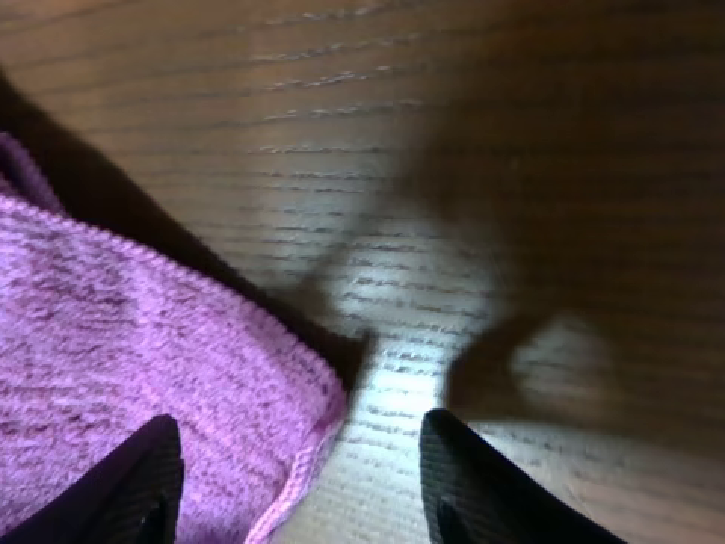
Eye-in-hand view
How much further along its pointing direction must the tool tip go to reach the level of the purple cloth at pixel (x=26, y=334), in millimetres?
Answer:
27 mm
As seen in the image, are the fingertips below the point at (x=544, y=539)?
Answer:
nope
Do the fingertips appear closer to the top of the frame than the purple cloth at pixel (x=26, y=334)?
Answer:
nope
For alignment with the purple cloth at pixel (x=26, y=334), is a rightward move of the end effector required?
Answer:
nope
